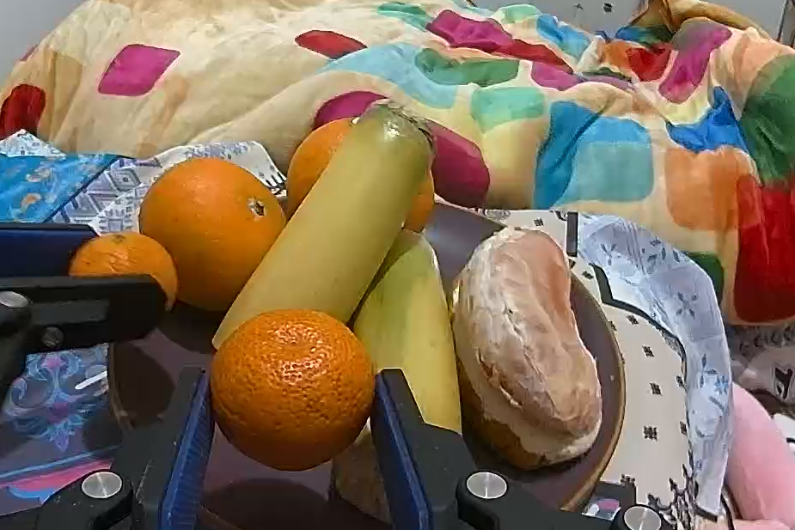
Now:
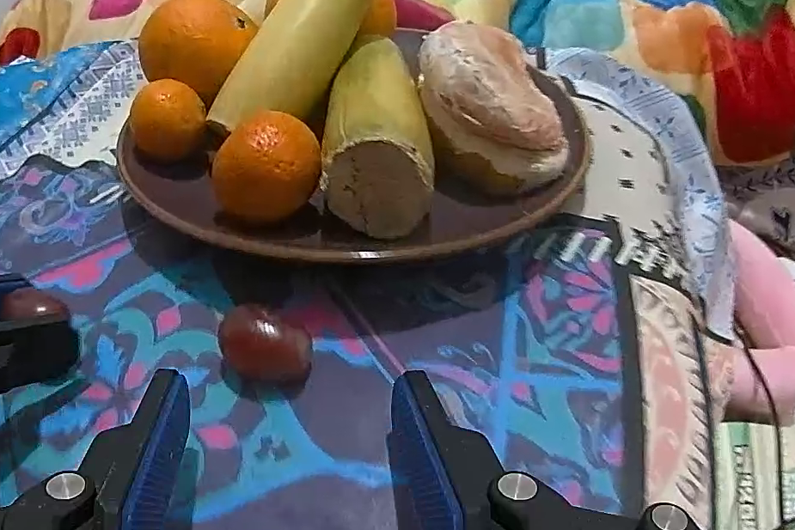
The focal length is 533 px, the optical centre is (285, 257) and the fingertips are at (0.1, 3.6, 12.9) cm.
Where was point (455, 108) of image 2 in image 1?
[494, 380]
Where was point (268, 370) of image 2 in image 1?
out of view
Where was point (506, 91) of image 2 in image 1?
[555, 371]
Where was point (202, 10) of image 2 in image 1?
[215, 194]
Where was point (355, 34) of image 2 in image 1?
[392, 243]
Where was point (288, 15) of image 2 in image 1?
[319, 220]
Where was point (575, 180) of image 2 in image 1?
[605, 458]
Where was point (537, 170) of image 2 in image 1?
[567, 453]
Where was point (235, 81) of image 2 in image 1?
[252, 293]
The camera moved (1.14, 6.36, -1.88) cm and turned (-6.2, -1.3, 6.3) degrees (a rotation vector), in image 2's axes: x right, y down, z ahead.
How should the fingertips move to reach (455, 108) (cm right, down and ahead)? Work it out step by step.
Same point in image 1: (494, 380)
Lens distortion: too large to triangulate
Depth ≈ 16.8 cm
Right of the camera ≈ 5.7 cm
Down from the camera ≈ -5.0 cm
Offset = (right, down, depth) - fingertips = (5.7, -5.0, 16.8) - (0.1, 3.6, 12.9) = (5.6, -8.6, 3.9) cm
Is that point where the fingertips would close? no
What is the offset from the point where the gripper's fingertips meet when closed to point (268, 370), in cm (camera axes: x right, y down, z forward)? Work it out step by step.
Same point in image 1: out of view, so can't triangulate
Depth ≈ 13.9 cm
Right of the camera = (x - centre x) · depth / focal length = (268 - 285) · 13.9 / 533 = -0.4 cm
Down from the camera = (y - centre y) · depth / focal length = (370 - 257) · 13.9 / 533 = 2.9 cm
Offset = (right, down, depth) - fingertips = (-0.4, 2.9, 13.9) - (0.1, 3.6, 12.9) = (-0.5, -0.7, 1.0) cm
Is that point where the fingertips would close? maybe
